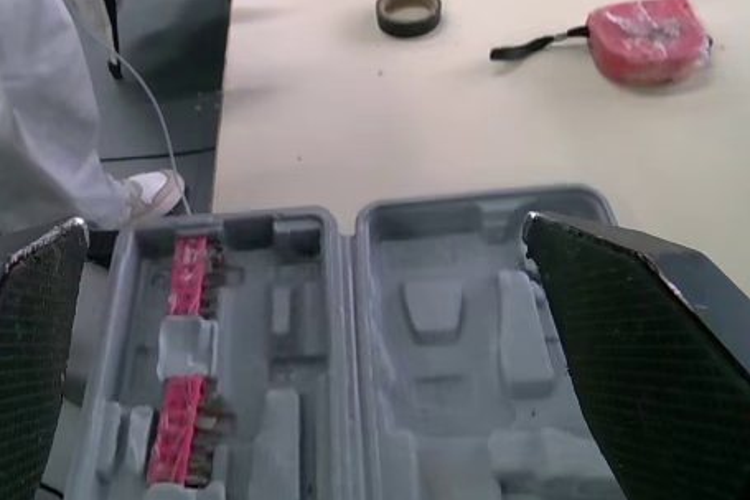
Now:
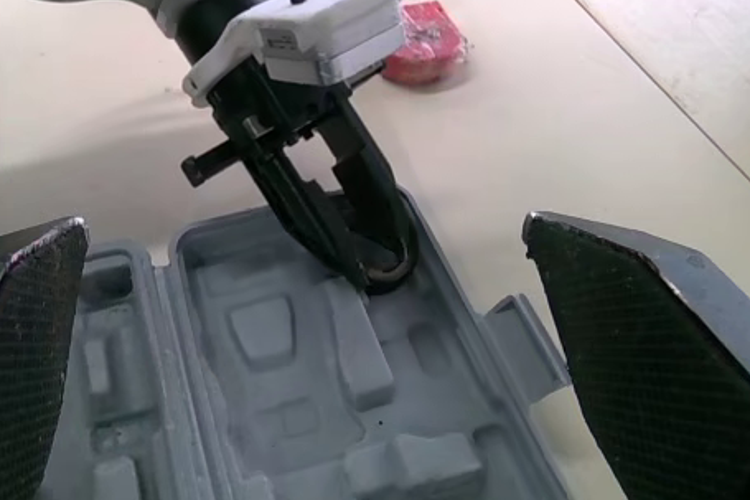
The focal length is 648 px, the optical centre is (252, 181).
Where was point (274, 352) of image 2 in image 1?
[440, 329]
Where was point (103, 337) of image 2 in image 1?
[289, 288]
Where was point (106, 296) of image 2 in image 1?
[297, 253]
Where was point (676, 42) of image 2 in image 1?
out of view
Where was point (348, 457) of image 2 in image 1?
[493, 437]
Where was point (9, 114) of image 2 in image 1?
[238, 84]
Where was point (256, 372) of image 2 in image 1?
[420, 343]
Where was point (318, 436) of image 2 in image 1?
[469, 412]
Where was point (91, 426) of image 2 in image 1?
[269, 359]
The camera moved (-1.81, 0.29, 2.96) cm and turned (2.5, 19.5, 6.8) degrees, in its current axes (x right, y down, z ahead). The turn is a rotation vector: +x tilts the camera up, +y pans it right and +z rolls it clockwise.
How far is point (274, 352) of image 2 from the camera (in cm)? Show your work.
In image 1: (440, 329)
Lens distortion: small
Without the rotation = (440, 329) rotated by (-2.5, -19.5, -6.8) degrees = (233, 343)
Shift in x = 233 − 274 = -41 px
Pixels from centre = 233 − 252 = -19 px
Depth = (focal length × move right − pixels from centre × move ahead) ÷ shift = (648 × (-1.81) − (-19) × 2.96) ÷ (-41) = (-1172.88 − (-56.24)) ÷ (-41) = -1116.64 ÷ (-41) = 27.2 cm
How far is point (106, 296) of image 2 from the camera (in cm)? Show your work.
In image 1: (297, 253)
Lens distortion: small
Without the rotation = (297, 253) rotated by (-2.5, -19.5, -6.8) degrees = (83, 292)
Shift in x = 83 − 106 = -23 px
Pixels from centre = 83 − 252 = -169 px
Depth = (focal length × move right − pixels from centre × move ahead) ÷ shift = (648 × (-1.81) − (-169) × 2.96) ÷ (-23) = (-1172.88 − (-500.24)) ÷ (-23) = -672.64 ÷ (-23) = 29.2 cm
